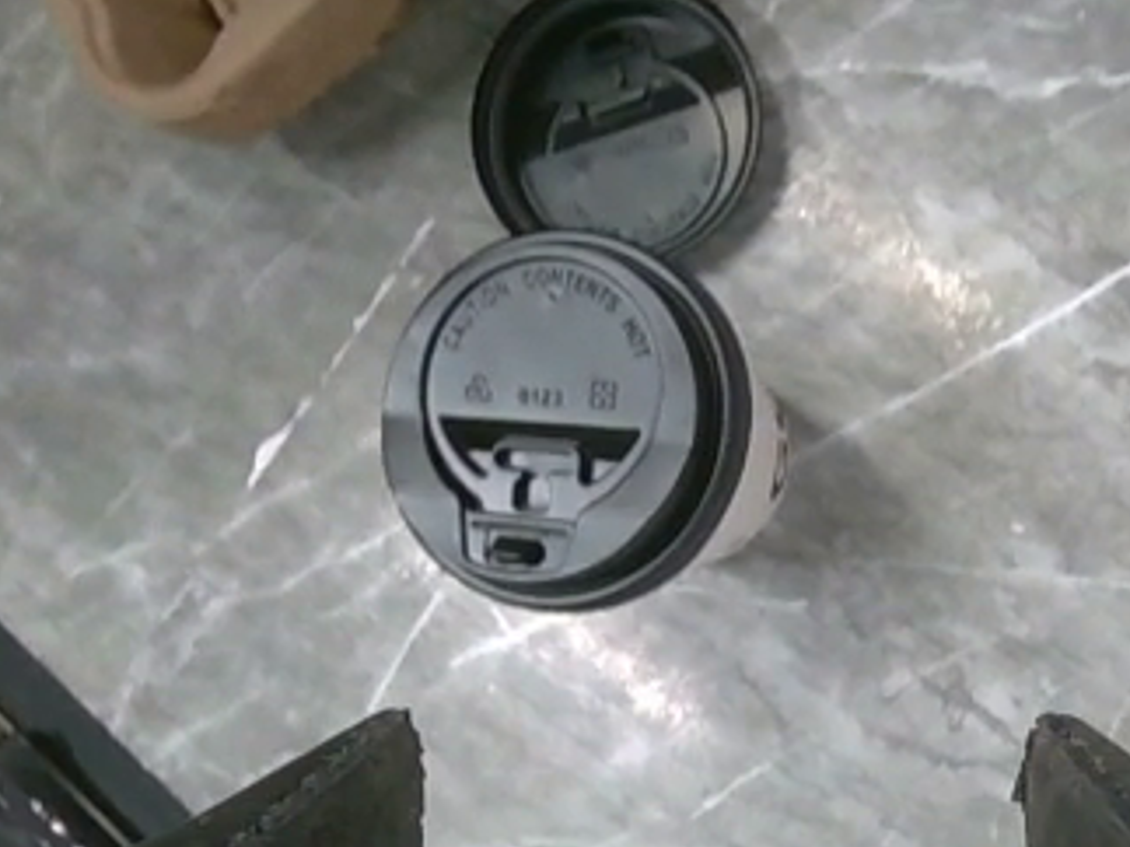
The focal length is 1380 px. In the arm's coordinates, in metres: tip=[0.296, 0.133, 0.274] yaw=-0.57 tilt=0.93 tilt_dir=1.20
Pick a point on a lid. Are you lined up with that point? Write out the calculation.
Lid: pixel (617, 103)
Where the gripper would land if lowered vertically: (994, 656)
Error right in the picture ≈ -0.114 m
Error up in the picture ≈ 0.172 m
Picture right, in the arm's axes = (cos(yaw), sin(yaw)) = (cos(-0.57), sin(-0.57)) = (0.842, -0.540)
Picture up, in the arm's axes = (-sin(yaw), cos(yaw)) = (0.540, 0.842)
Move = error right × picture right + error up × picture up = -0.114 × (0.842, -0.540) + 0.172 × (0.540, 0.842) = (-0.003, 0.206) m
Goal = tip + move = (0.296, 0.133) + (-0.003, 0.206) = (0.293, 0.339) m
Length of the move = √((-0.003)² + 0.206²) = 0.206 m
Lined up (within 0.02 m)? 0.206 ≥ 0.02, so no
